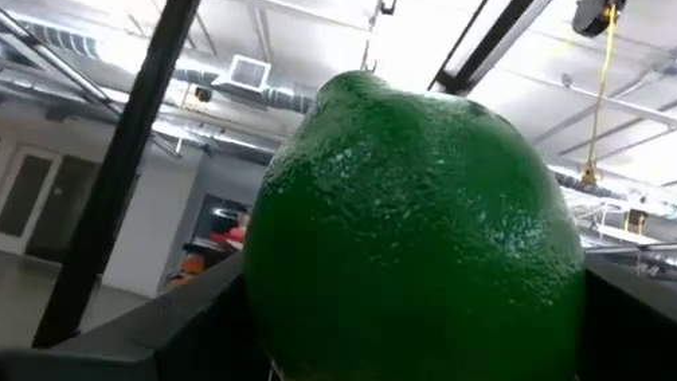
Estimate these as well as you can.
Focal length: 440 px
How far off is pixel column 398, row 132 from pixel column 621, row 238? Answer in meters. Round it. About 5.56 m
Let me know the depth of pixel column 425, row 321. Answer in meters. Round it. About 0.06 m
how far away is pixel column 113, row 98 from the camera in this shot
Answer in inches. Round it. About 175 in
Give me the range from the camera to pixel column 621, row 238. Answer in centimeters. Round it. About 463 cm
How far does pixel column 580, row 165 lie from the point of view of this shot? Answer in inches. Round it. About 167 in
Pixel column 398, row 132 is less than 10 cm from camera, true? Yes
